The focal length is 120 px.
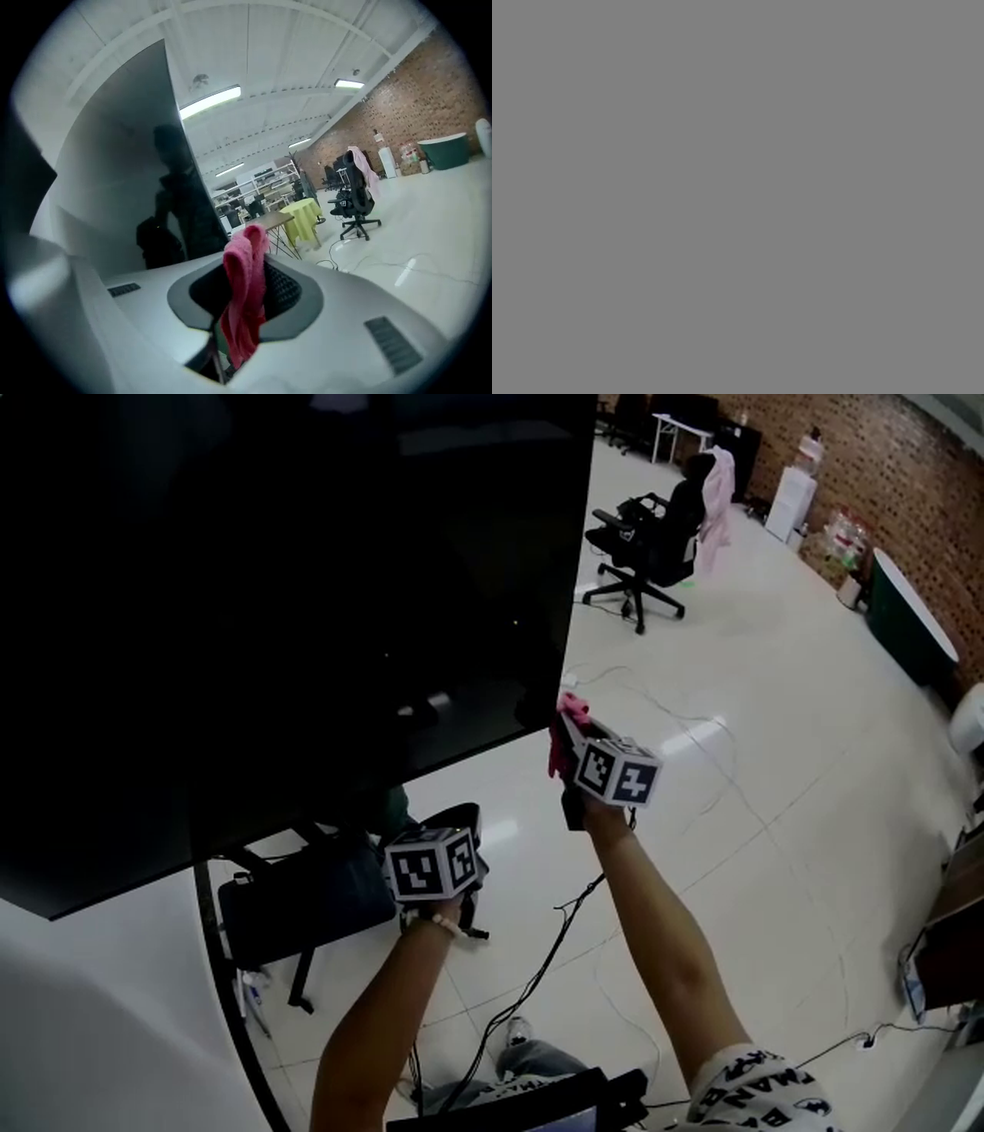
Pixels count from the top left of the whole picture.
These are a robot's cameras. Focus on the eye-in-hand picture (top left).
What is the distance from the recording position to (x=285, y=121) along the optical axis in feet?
10.119

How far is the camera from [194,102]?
3.839 ft

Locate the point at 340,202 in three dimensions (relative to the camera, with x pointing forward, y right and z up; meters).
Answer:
(1.352, 1.294, -0.084)

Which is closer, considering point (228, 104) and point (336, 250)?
point (336, 250)

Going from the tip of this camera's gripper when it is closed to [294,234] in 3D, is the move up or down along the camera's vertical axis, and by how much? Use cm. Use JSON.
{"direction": "down", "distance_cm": 53.9}

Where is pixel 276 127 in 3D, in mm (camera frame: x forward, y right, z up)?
(3278, 913, 2179)

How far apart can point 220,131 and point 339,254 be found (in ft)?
10.514

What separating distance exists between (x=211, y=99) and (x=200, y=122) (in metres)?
0.813

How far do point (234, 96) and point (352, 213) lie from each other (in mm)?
2273

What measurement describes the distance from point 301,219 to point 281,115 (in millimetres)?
2784

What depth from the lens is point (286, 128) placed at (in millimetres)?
3356

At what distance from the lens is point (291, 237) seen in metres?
1.686

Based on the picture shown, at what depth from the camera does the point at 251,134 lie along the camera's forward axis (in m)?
3.207

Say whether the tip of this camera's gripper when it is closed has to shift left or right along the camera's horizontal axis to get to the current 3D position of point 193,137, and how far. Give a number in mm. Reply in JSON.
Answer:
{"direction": "left", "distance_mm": 1184}

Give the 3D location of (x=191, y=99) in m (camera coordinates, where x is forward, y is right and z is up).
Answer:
(1.404, -0.870, 1.522)

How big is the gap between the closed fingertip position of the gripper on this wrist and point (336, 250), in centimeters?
179.5

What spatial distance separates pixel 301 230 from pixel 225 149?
117.38 inches

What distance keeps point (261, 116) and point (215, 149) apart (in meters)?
1.522

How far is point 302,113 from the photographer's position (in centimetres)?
291.0

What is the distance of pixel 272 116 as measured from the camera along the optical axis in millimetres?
2668

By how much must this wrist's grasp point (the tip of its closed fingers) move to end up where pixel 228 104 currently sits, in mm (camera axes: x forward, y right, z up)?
(1733, -343, 1777)

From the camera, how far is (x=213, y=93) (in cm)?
117.6

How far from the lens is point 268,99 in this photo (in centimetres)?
189.9
